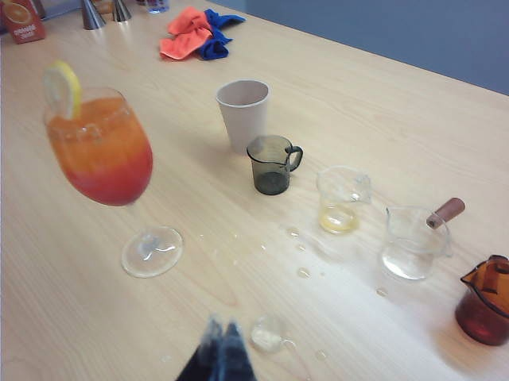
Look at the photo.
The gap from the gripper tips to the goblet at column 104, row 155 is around 236 mm.
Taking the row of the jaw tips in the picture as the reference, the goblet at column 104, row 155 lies above it.
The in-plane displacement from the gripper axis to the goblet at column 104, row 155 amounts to 119 mm left and 47 mm down.
